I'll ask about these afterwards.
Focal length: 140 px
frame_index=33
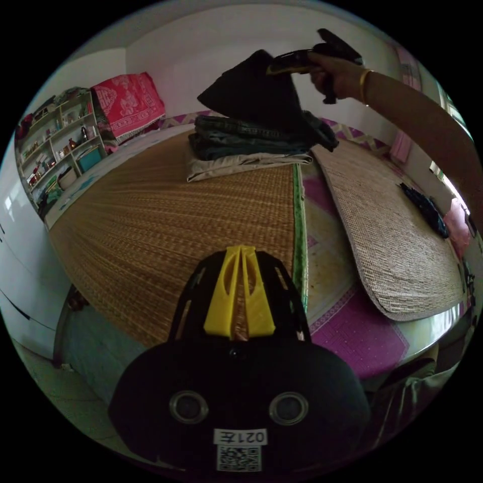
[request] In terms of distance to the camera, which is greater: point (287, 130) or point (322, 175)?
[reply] point (322, 175)
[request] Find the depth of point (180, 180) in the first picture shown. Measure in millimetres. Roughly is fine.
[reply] 377 mm
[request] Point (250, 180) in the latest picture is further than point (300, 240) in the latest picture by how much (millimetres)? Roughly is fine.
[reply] 124 mm
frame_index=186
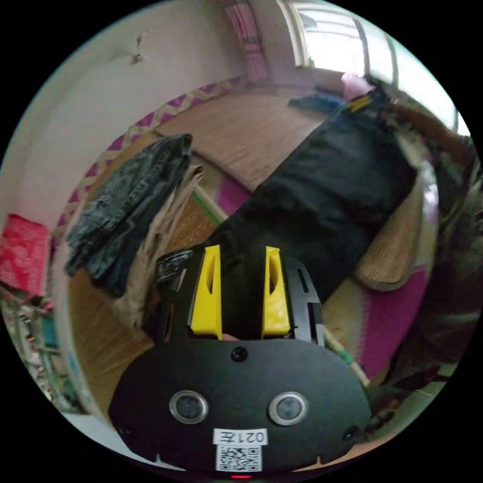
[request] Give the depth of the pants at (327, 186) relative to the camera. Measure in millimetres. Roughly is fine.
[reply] 270 mm
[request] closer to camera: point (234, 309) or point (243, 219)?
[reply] point (234, 309)
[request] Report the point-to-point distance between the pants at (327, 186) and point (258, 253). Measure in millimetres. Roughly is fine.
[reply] 219 mm
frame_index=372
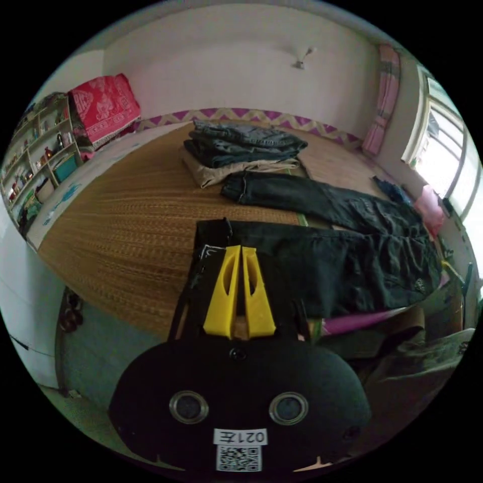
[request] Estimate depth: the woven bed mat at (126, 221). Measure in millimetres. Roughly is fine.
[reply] 312 mm
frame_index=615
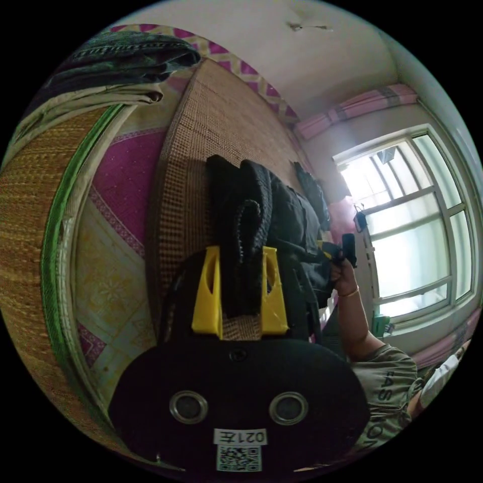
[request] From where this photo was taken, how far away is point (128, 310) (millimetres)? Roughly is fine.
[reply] 111 mm
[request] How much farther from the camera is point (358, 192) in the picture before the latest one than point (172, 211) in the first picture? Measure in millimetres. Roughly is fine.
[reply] 232 mm
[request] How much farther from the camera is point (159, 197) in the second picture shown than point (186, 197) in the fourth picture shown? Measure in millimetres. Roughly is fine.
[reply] 97 mm
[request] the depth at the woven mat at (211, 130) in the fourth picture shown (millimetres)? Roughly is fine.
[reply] 264 mm
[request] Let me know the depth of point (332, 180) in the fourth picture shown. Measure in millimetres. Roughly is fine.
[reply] 1415 mm
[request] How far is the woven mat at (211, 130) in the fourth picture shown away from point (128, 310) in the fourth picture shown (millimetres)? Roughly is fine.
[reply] 371 mm
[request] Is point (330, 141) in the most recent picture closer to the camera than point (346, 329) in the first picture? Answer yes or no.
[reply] no
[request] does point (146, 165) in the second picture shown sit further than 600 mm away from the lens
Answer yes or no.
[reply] no
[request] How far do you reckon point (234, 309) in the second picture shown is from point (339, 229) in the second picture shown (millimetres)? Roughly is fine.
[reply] 232 mm
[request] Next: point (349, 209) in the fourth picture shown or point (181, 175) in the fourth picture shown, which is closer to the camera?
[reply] point (181, 175) in the fourth picture shown
